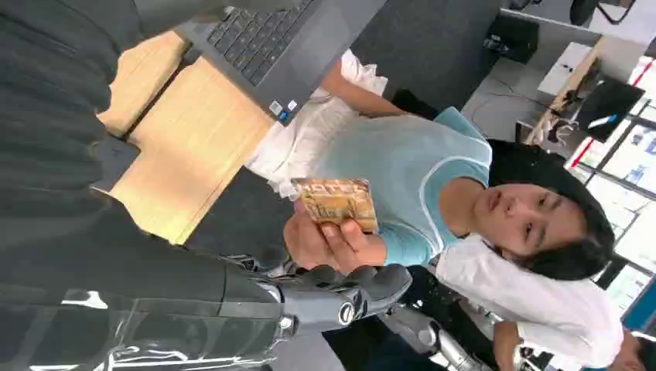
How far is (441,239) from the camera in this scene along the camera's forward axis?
760 mm

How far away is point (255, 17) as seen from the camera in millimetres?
440

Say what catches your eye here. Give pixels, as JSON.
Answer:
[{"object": "card", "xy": [336, 202]}]

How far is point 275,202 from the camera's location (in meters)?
1.803
